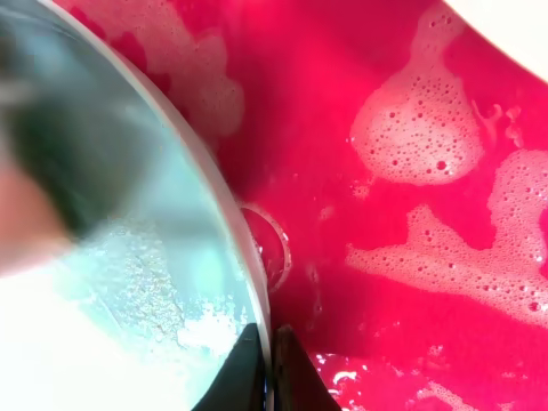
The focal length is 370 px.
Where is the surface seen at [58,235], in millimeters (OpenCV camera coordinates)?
(-70, 10, 119)

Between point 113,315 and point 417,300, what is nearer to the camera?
point 417,300

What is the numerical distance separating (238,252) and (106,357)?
6.6cm

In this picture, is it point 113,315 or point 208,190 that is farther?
point 113,315

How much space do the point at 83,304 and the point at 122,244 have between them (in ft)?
0.10

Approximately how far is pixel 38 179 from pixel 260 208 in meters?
0.08

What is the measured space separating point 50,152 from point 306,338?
9.4cm

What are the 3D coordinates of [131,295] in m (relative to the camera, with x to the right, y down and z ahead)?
(-0.045, 0.029, 0.117)

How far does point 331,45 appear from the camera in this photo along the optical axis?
0.07 m

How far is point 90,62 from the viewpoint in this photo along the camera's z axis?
102mm

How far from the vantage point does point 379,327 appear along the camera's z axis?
3.43 inches

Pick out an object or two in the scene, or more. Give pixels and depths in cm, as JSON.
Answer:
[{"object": "red tray", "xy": [363, 217], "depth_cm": 8.2}, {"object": "plate", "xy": [123, 308], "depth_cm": 11.9}]

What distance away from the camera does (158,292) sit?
11.3cm

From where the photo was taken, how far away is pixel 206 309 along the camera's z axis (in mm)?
107

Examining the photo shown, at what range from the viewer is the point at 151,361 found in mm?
117

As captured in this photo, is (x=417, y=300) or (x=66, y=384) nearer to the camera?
(x=417, y=300)

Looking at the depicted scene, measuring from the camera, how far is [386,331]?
0.285 ft

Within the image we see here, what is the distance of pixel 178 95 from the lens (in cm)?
9.1
